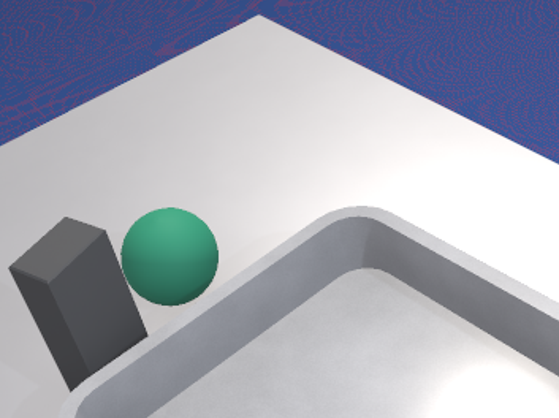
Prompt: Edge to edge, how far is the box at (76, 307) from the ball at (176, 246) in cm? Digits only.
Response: 2

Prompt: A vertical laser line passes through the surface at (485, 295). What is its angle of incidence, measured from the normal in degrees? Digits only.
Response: 90

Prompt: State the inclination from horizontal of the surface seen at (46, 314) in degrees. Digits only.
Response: 90

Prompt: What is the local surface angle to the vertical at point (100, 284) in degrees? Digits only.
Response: 0

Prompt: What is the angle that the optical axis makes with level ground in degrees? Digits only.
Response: 38

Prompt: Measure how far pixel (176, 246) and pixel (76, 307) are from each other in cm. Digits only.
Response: 7

